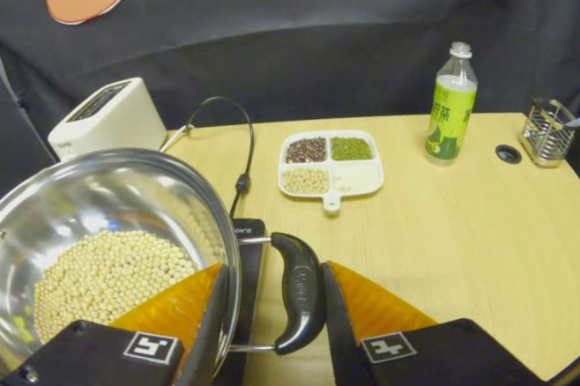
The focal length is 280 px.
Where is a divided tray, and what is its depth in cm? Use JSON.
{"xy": [330, 164], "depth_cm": 42.9}
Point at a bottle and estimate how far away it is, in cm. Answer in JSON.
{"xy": [451, 107], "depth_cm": 33.2}
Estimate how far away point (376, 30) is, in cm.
52.4
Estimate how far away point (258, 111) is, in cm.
67.8
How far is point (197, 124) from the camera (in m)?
0.676
